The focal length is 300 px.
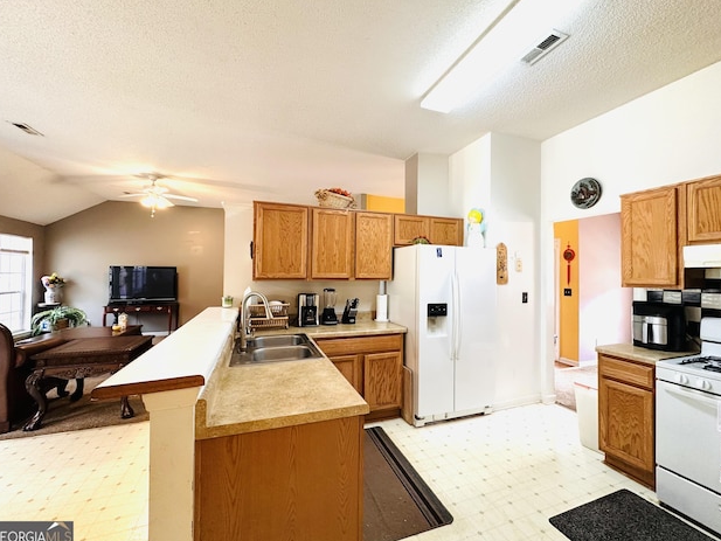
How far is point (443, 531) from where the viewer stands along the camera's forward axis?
1.71 meters

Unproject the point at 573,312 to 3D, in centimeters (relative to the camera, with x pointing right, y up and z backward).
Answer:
(333, -66, -472)

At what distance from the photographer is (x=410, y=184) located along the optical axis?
3940mm

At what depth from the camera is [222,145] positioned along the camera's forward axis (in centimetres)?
363

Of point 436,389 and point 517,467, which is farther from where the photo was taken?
point 436,389

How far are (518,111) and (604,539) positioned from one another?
313 centimetres

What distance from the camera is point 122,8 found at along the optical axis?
1.71m

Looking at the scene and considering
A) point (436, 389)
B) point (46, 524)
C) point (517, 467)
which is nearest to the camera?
point (46, 524)

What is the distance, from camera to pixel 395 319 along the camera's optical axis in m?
3.39

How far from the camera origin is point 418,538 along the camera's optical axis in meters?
1.67

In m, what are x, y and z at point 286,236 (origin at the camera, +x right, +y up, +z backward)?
(-0.74, 0.34, -3.06)

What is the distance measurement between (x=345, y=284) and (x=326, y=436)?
7.87 ft

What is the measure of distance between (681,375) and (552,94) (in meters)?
2.22

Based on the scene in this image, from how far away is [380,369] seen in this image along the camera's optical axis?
9.82 feet

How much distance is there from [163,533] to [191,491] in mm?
138

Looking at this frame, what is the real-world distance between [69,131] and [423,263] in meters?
3.96

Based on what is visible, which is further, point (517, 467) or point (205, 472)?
point (517, 467)

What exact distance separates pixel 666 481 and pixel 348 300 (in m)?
2.79

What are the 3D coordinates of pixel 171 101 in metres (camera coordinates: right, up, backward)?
(-1.65, 1.48, -2.66)

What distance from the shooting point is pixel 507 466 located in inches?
89.4

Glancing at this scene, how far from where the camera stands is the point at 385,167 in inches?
170

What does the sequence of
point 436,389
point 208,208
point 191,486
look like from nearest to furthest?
1. point 191,486
2. point 436,389
3. point 208,208

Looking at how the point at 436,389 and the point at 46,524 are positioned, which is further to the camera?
the point at 436,389
